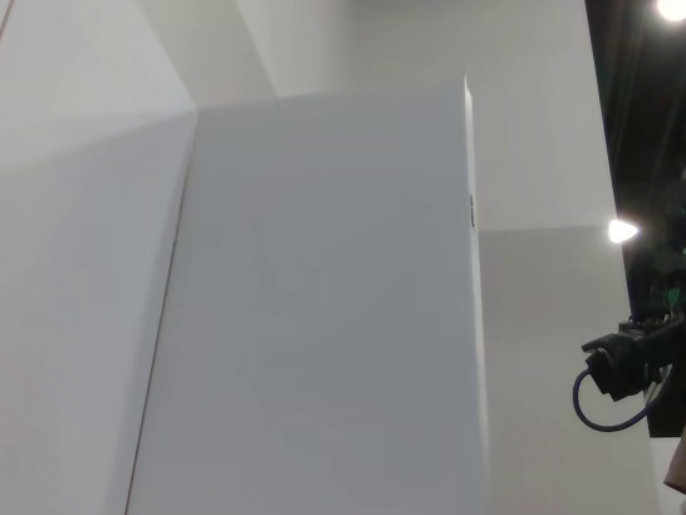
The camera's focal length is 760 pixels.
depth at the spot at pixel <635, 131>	369.9 cm
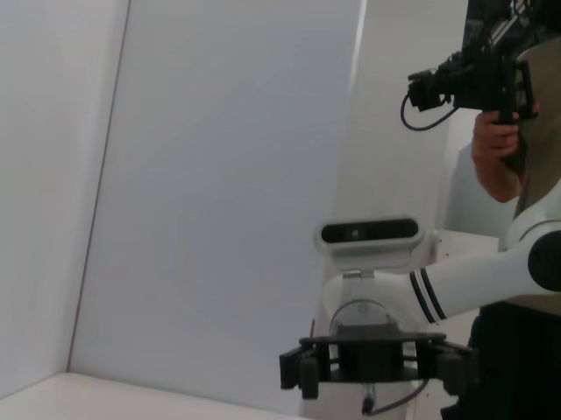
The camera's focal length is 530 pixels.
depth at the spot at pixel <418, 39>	174.7 cm
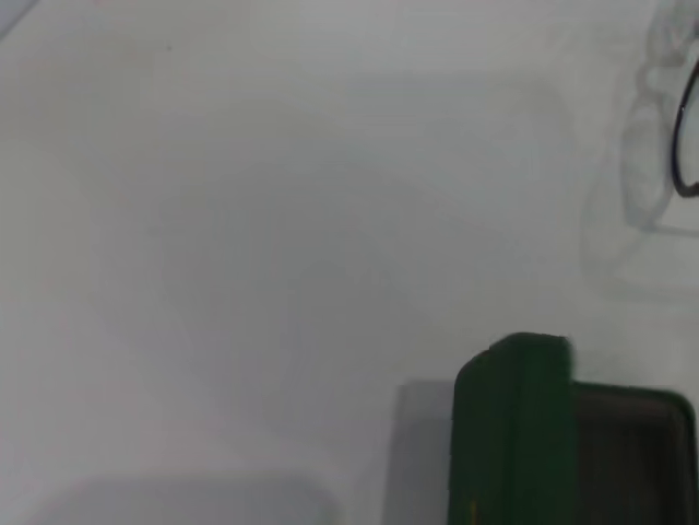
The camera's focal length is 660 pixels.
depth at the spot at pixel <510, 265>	26.8 cm
